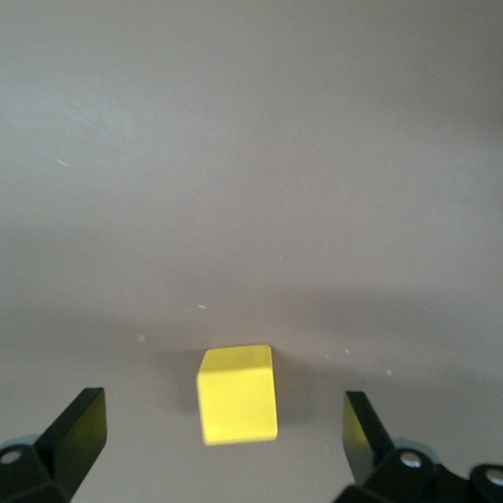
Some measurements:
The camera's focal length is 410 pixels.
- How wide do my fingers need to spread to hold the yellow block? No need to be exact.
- Roughly 0.05 m
